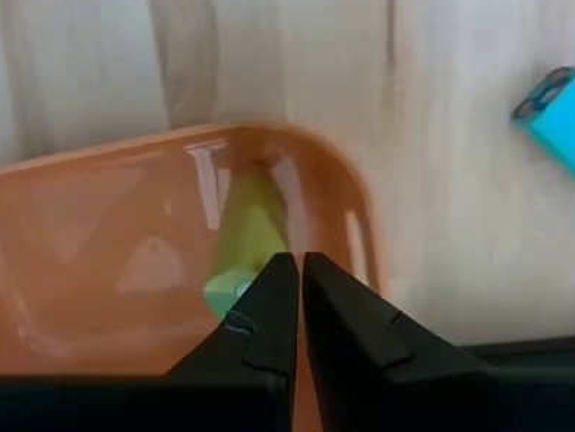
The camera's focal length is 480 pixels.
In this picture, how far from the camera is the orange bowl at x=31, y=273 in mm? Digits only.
189
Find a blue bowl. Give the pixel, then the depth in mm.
no blue bowl in this image
